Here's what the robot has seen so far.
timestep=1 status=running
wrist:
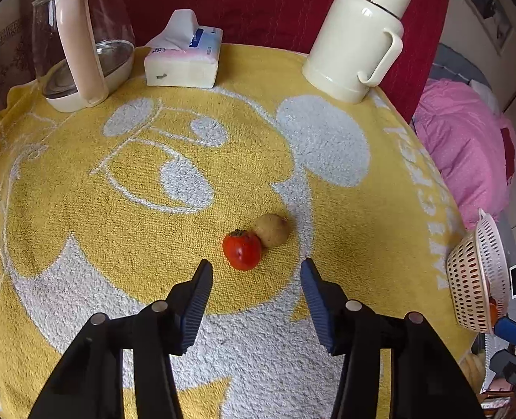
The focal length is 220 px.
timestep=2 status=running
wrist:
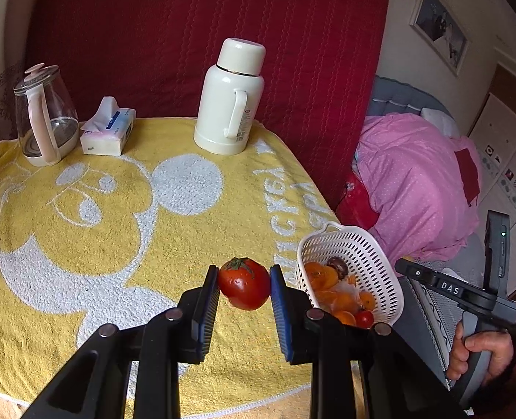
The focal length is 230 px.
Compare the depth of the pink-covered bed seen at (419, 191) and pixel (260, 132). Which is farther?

The pink-covered bed seen at (419, 191).

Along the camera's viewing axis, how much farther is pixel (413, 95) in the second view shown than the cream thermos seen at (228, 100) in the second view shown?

95.6 cm.

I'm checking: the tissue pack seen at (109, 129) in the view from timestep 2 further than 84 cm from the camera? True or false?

False.

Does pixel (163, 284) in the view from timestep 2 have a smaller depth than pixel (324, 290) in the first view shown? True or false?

False.

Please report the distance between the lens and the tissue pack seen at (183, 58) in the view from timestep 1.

20.5 cm.

